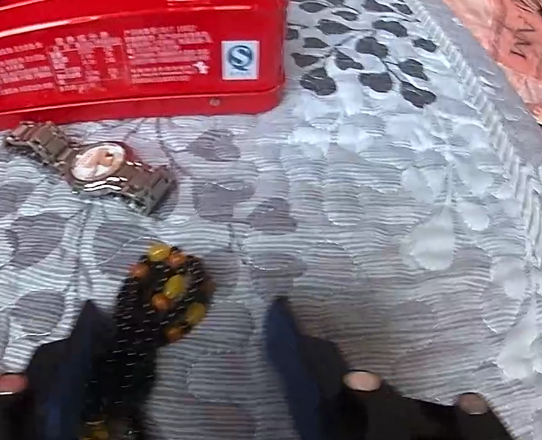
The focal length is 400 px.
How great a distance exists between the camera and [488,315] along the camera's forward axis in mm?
135

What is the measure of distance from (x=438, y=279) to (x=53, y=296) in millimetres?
143

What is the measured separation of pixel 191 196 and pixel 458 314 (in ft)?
0.376

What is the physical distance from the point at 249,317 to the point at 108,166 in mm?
84

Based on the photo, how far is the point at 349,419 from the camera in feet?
0.243

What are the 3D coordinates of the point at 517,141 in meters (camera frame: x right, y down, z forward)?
(0.149, -0.043, 0.199)

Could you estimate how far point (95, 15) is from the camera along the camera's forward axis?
132mm

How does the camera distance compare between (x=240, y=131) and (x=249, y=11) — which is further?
(x=240, y=131)

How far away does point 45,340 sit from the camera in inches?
4.50

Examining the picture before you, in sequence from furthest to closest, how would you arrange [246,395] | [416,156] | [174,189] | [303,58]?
1. [303,58]
2. [416,156]
3. [174,189]
4. [246,395]

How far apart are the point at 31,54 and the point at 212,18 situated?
0.082 metres

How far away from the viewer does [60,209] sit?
146 millimetres

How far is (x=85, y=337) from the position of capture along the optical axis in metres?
0.088

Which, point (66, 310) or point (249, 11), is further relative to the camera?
point (249, 11)

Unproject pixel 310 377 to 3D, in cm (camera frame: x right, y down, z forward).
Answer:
(1.0, 3.4, 8.3)

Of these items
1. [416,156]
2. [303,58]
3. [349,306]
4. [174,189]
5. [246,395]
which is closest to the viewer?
[246,395]

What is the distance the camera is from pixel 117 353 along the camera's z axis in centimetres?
10.7

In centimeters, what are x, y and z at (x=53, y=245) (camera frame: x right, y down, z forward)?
(-8.3, 1.0, 13.6)

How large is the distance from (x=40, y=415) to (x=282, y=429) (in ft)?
0.234

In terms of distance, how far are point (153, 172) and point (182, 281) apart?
0.053m

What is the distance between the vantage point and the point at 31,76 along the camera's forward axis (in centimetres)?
14.8

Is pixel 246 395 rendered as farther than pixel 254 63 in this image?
No

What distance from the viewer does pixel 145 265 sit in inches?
4.87
